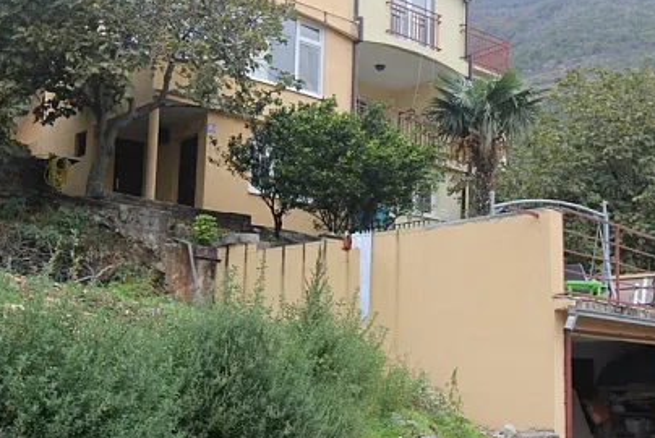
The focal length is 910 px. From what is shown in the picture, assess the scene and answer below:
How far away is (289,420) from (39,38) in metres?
9.67

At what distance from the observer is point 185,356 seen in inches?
270

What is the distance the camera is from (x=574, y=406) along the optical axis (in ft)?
47.0

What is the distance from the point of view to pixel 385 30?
76.0 feet

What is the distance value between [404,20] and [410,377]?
15.2 metres

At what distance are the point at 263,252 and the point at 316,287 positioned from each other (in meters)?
5.14

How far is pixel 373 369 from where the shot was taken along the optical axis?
8.48m

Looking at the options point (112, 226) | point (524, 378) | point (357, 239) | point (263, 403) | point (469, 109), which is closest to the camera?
point (263, 403)

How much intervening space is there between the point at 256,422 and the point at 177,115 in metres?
14.3

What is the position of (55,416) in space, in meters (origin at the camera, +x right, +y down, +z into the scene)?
(-1.58, 1.15, 5.44)

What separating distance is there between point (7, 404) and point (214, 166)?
14.2 m

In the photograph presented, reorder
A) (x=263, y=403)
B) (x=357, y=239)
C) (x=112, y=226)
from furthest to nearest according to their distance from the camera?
(x=112, y=226) → (x=357, y=239) → (x=263, y=403)

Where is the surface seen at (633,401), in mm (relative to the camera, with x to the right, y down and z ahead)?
(4796, 2864, 14147)

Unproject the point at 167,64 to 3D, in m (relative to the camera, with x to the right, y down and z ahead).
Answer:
(-2.93, -2.85, 16.92)

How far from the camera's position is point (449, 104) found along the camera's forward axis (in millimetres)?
19161

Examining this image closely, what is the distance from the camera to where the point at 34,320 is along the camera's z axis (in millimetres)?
5987

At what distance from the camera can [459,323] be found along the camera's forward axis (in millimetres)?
11307

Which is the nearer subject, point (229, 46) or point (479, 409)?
point (479, 409)

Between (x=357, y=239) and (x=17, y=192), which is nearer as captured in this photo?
(x=357, y=239)

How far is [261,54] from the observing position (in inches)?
716

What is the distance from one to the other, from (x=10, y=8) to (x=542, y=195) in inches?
433

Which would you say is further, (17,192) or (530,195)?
(530,195)

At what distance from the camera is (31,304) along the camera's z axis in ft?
20.2
